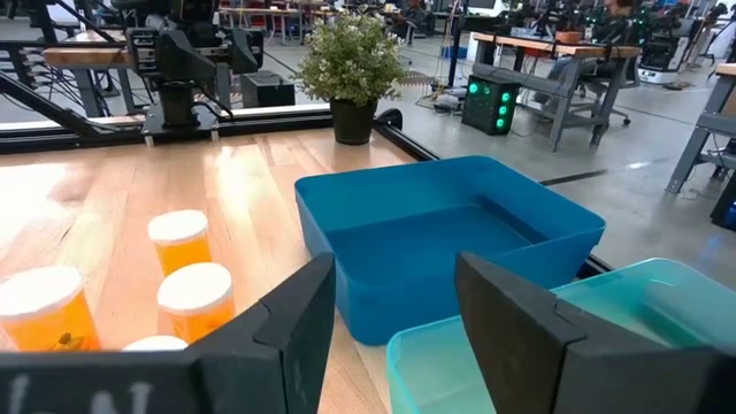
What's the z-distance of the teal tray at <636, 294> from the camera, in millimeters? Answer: 298
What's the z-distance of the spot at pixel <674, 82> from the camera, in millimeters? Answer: 4241
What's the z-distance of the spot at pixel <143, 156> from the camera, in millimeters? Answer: 578
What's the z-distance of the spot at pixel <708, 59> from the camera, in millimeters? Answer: 4356
